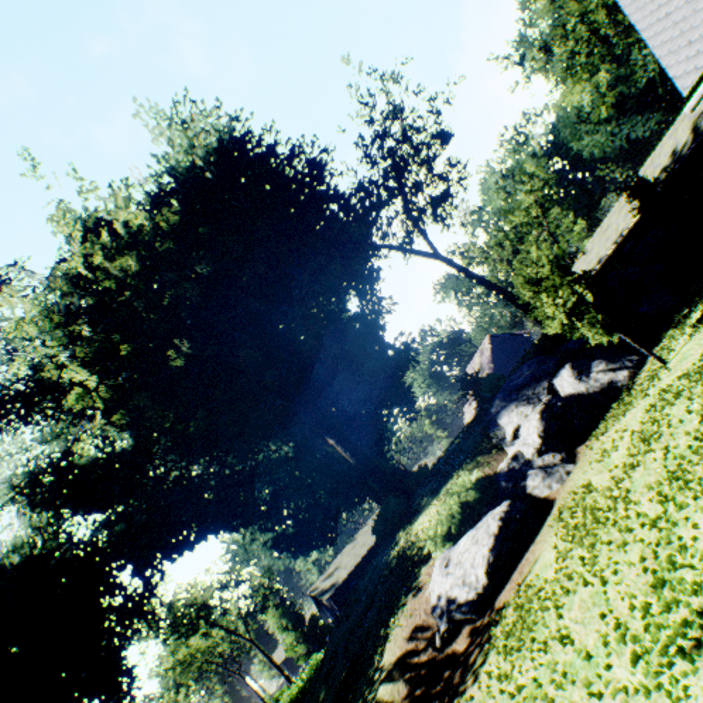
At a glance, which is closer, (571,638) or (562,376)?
(571,638)

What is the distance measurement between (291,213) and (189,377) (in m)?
11.3

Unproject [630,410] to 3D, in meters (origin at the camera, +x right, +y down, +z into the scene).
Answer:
(7.64, 1.59, 12.10)

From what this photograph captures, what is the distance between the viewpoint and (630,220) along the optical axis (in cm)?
3702

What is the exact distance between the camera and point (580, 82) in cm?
4266

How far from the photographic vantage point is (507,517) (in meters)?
12.3

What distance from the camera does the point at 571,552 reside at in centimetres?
880

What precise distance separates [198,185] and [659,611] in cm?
2905

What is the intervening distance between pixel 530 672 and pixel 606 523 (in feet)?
9.90

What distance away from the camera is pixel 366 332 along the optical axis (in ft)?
135

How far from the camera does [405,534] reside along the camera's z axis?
18666mm

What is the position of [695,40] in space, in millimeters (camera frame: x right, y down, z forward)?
(5179, -4693, 6602)

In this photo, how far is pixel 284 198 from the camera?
25.8 meters

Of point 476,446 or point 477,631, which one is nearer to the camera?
point 477,631

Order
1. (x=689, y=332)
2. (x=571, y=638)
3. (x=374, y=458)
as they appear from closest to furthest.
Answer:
(x=571, y=638), (x=689, y=332), (x=374, y=458)

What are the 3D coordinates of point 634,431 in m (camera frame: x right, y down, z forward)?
(6.80, 1.90, 10.62)

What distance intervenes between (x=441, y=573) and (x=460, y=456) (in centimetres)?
666

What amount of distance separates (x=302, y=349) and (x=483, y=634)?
2447 cm

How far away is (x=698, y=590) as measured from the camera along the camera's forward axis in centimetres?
469

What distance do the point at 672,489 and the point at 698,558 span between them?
212 centimetres

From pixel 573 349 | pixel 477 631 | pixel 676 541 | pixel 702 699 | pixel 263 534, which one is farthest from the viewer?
pixel 263 534

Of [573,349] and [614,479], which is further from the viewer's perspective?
[573,349]

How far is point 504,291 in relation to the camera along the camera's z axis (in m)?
26.0
